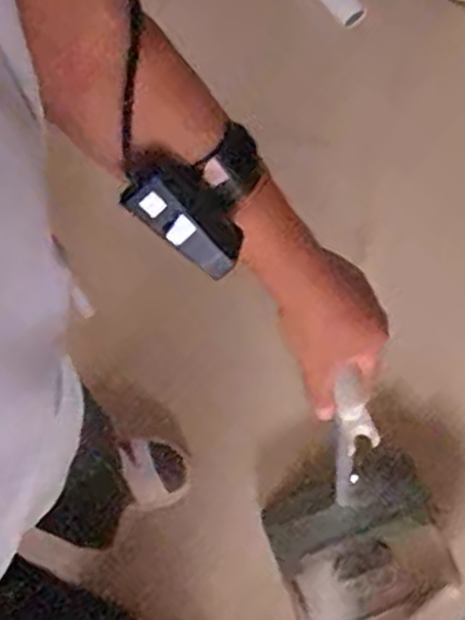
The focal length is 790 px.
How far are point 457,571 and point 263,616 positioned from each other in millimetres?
313

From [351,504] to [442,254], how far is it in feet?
2.625

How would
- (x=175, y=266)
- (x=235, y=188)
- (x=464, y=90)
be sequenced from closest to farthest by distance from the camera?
(x=235, y=188) < (x=175, y=266) < (x=464, y=90)

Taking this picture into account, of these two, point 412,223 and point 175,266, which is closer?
point 175,266

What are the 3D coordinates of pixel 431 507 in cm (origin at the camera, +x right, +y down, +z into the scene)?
(32.6, 32.4, 127.6)

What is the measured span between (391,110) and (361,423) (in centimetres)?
136.6

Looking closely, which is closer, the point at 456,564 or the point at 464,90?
the point at 456,564

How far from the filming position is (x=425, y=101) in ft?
5.908

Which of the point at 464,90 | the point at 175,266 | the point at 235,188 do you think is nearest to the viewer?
the point at 235,188

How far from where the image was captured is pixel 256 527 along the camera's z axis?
129.1 centimetres

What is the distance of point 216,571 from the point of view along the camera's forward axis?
1272 mm

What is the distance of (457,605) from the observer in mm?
1215

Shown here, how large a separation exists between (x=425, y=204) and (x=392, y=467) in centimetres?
77.9

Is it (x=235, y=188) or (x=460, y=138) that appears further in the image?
(x=460, y=138)

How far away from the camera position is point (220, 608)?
1.247m

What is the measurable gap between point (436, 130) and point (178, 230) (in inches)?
59.47

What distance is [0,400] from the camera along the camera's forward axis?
328 mm

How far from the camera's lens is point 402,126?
1.842 m

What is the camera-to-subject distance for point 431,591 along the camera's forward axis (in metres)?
1.232

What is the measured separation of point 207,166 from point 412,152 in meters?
1.486

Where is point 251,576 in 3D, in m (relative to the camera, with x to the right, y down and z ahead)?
(0.031, 0.425, 1.267)

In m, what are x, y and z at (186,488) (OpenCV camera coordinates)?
(-0.074, 0.294, 1.314)

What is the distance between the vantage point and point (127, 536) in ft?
4.210
